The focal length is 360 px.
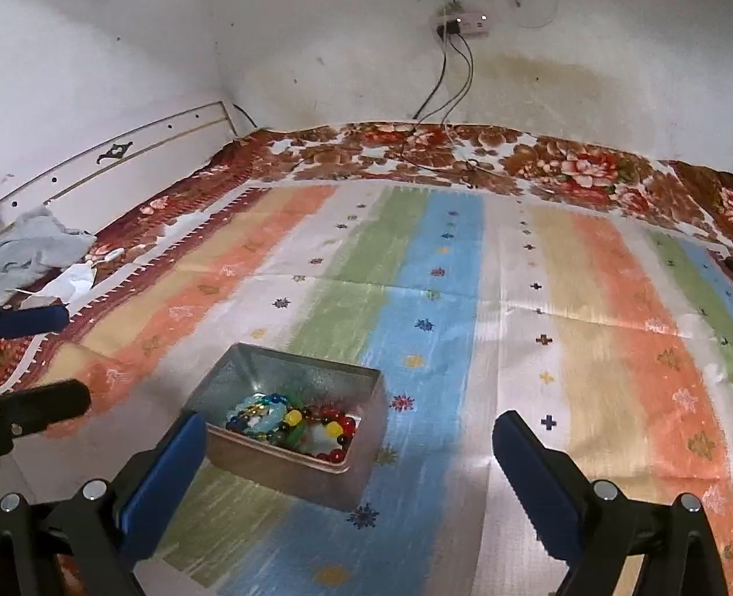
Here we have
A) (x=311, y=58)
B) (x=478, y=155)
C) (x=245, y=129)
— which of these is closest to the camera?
(x=478, y=155)

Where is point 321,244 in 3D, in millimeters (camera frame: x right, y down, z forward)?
(-77, -92, 602)

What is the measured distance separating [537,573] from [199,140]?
4.913 ft

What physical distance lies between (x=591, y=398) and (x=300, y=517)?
0.980 feet

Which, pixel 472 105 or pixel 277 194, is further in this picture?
pixel 472 105

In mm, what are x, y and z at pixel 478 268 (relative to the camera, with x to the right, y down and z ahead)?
(166, -44, 510)

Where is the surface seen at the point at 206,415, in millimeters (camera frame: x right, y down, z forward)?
(-138, 100, 271)

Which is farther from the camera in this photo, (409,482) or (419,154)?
(419,154)

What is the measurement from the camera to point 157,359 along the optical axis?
0.379m

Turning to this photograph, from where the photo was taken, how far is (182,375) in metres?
0.358

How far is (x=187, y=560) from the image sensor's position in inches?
7.37

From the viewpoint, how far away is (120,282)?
1.819 feet

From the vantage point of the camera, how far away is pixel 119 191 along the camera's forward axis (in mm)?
890

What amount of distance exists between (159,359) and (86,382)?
10.8 centimetres

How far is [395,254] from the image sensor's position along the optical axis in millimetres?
560

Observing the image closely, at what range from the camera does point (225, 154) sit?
1.189 metres

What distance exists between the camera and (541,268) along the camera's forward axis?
1.652 feet

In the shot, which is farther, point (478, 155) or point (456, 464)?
point (478, 155)

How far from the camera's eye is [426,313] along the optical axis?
1.430 ft

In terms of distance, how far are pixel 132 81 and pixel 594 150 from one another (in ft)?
5.051

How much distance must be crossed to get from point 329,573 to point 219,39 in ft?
5.706

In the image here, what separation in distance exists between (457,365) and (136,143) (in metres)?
1.207

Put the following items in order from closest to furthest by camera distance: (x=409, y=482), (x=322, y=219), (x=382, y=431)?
(x=409, y=482) < (x=382, y=431) < (x=322, y=219)
